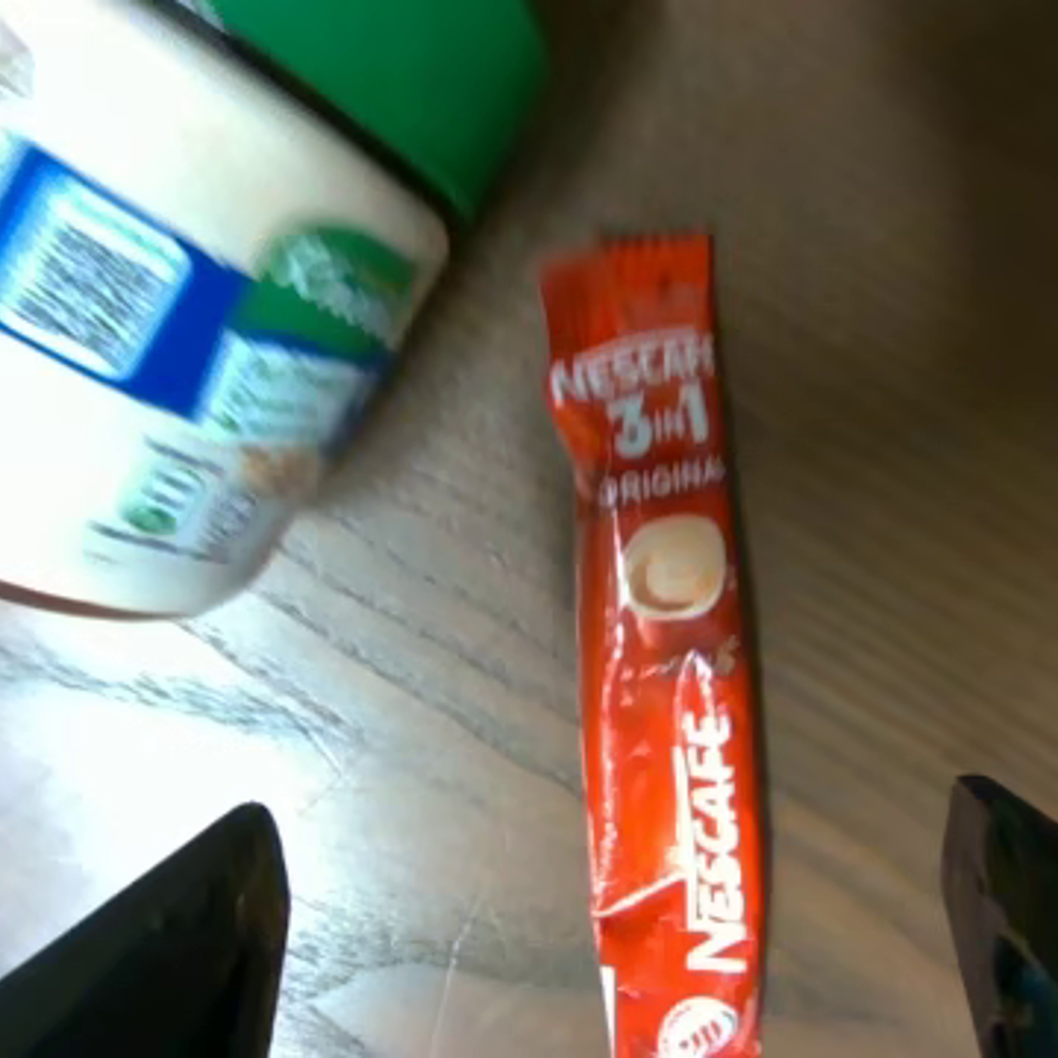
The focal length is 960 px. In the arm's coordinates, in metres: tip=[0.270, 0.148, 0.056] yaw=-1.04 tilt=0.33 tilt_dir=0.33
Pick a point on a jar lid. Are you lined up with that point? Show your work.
Jar lid: pixel (427, 69)
Going straight down, the gripper lands at: (564, 683)
Gap right in the image ~ -0.016 m
Gap up in the image ~ 0.081 m
Image right, in the arm's axes = (cos(yaw), sin(yaw)) = (cos(-1.04), sin(-1.04)) = (0.506, -0.862)
Image up, in the arm's axes = (-sin(yaw), cos(yaw)) = (0.862, 0.506)
Move = gap right * image right + gap up * image up = -0.016 * (0.506, -0.862) + 0.081 * (0.862, 0.506) = (0.062, 0.055) m
Goal = tip + move = (0.270, 0.148) + (0.062, 0.055) = (0.332, 0.203) m
Length of the move = sqrt(0.062**2 + 0.055**2) = 0.083 m
Lined up (within 0.02 m)? 0.083 >= 0.02, so no
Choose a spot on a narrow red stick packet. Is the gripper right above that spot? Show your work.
Narrow red stick packet: pixel (636, 392)
Going straight down, the gripper lands at: (564, 683)
Gap right in the image ~ 0.011 m
Gap up in the image ~ 0.049 m
Image right, in the arm's axes = (cos(yaw), sin(yaw)) = (cos(-1.04), sin(-1.04)) = (0.506, -0.862)
Image up, in the arm's axes = (-sin(yaw), cos(yaw)) = (0.862, 0.506)
Move = gap right * image right + gap up * image up = 0.011 * (0.506, -0.862) + 0.049 * (0.862, 0.506) = (0.048, 0.015) m
Goal = tip + move = (0.270, 0.148) + (0.048, 0.015) = (0.318, 0.163) m
Length of the move = sqrt(0.048**2 + 0.015**2) = 0.050 m
Lined up (within 0.02 m)? 0.050 >= 0.02, so no
